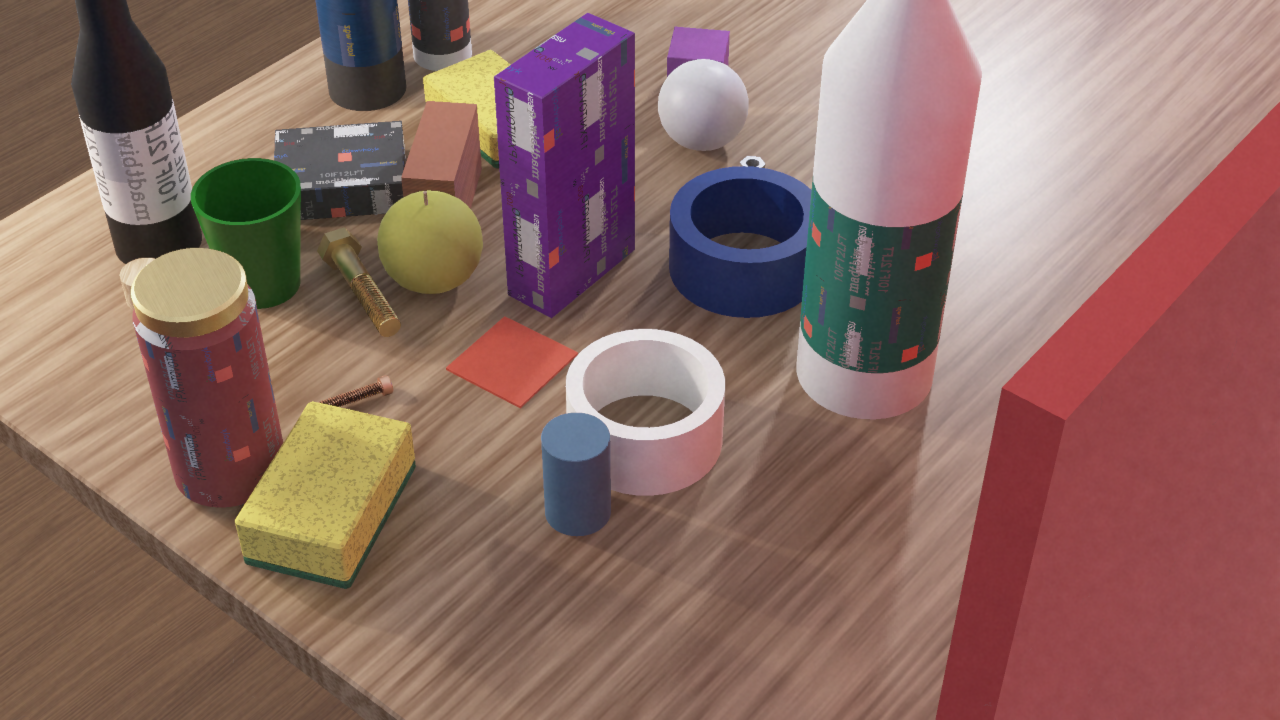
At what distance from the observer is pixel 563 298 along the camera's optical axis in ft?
3.846

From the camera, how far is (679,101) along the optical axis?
1265mm

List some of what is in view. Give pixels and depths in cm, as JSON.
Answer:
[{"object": "bolt", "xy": [358, 278], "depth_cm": 117.2}, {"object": "box", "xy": [567, 162], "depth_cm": 110.3}]

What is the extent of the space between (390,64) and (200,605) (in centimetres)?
102.6

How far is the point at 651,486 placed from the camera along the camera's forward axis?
1.051m

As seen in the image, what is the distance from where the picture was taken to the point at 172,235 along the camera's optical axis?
1195mm

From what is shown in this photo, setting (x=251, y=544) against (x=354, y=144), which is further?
(x=354, y=144)

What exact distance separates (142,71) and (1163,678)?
71.4 cm

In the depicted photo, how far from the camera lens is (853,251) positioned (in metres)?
1.018

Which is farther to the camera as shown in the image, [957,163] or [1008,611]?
[957,163]

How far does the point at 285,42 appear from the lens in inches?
119.54

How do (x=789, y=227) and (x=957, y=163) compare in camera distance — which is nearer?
(x=957, y=163)

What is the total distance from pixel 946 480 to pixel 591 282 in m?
0.282

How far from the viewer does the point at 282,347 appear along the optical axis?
1.151 m

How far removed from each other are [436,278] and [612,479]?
0.200 m

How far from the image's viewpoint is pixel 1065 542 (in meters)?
0.542

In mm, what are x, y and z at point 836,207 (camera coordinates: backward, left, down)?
(-1007, -112, -87)

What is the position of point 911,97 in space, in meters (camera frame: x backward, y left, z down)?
(-0.942, -0.145, -0.141)
